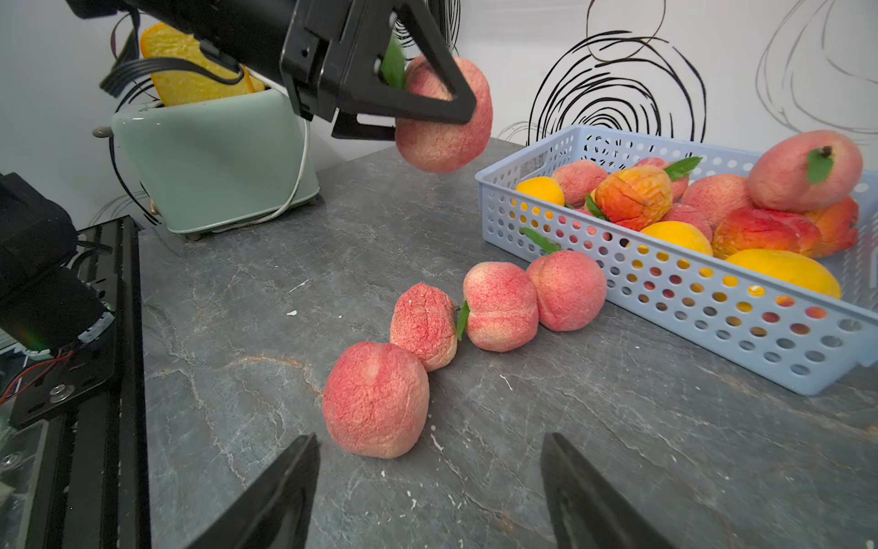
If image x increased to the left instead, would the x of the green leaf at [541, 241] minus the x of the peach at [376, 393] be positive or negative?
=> negative
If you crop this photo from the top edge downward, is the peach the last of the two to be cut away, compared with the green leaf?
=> yes
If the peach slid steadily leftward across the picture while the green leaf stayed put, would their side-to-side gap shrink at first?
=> no
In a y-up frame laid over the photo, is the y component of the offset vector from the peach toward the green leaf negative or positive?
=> positive
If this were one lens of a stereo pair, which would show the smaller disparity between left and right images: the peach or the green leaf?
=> the green leaf
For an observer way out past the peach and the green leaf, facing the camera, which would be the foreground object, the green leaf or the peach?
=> the green leaf
